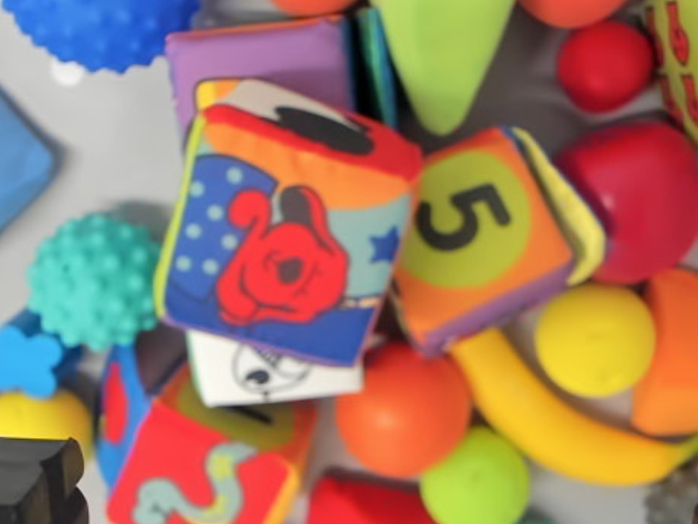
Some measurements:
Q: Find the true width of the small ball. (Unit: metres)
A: 0.062 m.
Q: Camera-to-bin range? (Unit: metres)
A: 0.416 m.
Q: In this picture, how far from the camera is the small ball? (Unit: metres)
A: 0.391 m.
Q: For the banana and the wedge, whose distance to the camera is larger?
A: The banana.
